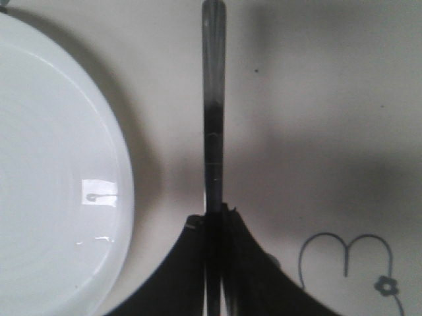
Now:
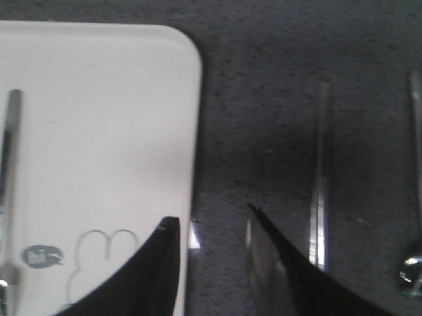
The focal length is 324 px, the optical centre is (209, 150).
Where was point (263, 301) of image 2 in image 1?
on the gripper
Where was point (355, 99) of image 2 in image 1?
out of view
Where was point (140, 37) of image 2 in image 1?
out of view
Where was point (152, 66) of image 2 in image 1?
out of view
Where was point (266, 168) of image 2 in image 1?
out of view
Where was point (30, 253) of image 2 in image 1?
hidden
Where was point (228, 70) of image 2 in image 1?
out of view
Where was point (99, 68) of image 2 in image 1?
out of view
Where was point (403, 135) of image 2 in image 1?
out of view
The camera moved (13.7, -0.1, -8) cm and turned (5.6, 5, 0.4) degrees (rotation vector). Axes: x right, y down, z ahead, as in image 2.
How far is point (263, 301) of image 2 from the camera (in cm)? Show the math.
In image 1: it moves with the camera, so can't triangulate
Depth: about 9.2 cm
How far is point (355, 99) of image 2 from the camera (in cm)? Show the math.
In image 1: out of view, so can't triangulate
Depth: about 26.0 cm
